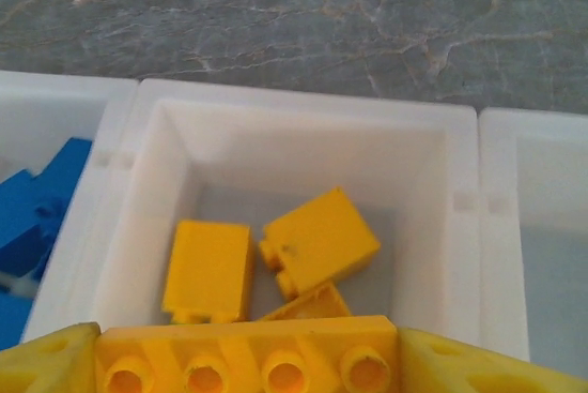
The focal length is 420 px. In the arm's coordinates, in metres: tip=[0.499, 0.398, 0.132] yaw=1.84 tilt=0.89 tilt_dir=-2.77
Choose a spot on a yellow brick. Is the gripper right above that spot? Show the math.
Yellow brick: at (246, 377)
Going straight down, the gripper lands at: (251, 348)
Gap right in the image ~ 0.001 m
Gap up in the image ~ -0.005 m
Image right, in the arm's axes = (cos(yaw), sin(yaw)) = (cos(1.84), sin(1.84)) = (-0.266, 0.964)
Image up, in the arm's axes = (-sin(yaw), cos(yaw)) = (-0.964, -0.266)
Move = gap right * image right + gap up * image up = 0.001 * (-0.266, 0.964) + (-0.005) * (-0.964, -0.266) = (0.005, 0.002) m
Target = tip + move = (0.499, 0.398) + (0.005, 0.002) = (0.504, 0.400) m
Distance to move = sqrt(0.005**2 + 0.002**2) = 0.005 m
Lined up (within 0.02 m)? 0.005 < 0.02, so yes
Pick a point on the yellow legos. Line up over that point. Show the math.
Yellow legos: at (321, 238)
Going straight down, the gripper lands at: (251, 348)
Gap right in the image ~ 0.020 m
Gap up in the image ~ 0.047 m
Image right, in the arm's axes = (cos(yaw), sin(yaw)) = (cos(1.84), sin(1.84)) = (-0.266, 0.964)
Image up, in the arm's axes = (-sin(yaw), cos(yaw)) = (-0.964, -0.266)
Move = gap right * image right + gap up * image up = 0.020 * (-0.266, 0.964) + 0.047 * (-0.964, -0.266) = (-0.051, 0.007) m
Target = tip + move = (0.499, 0.398) + (-0.051, 0.007) = (0.448, 0.405) m
Distance to move = sqrt((-0.051)**2 + 0.007**2) = 0.051 m
Lined up already (within 0.02 m)? 0.051 >= 0.02, so no
